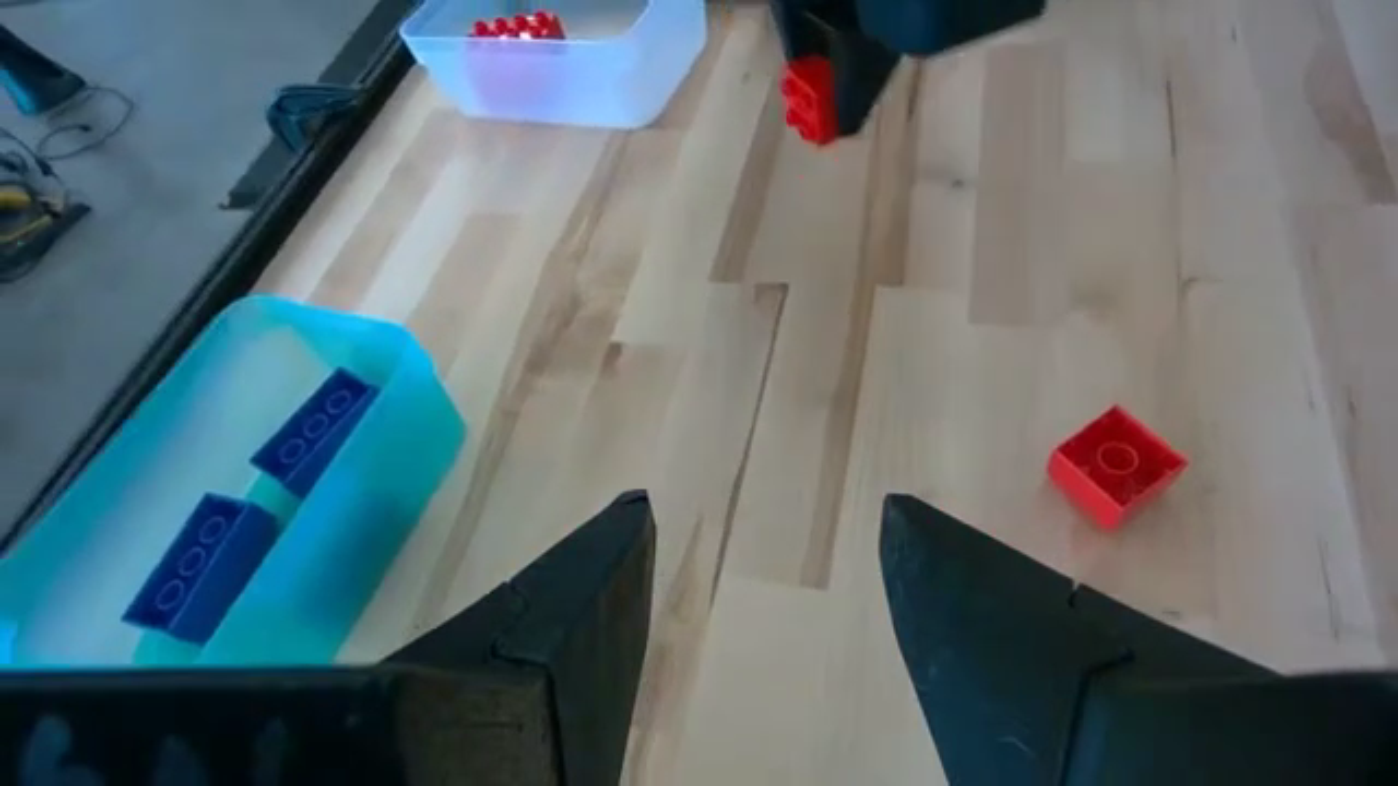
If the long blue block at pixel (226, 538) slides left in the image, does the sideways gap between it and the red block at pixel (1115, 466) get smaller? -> No
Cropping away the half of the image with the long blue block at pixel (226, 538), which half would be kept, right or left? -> Right
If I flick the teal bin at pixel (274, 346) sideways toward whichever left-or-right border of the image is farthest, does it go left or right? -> Right
